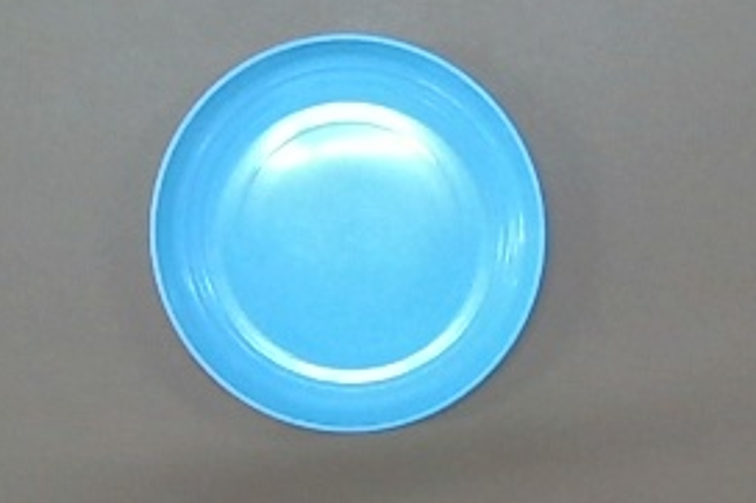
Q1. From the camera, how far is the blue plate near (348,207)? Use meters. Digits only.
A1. 0.553

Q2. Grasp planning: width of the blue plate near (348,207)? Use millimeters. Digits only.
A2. 197

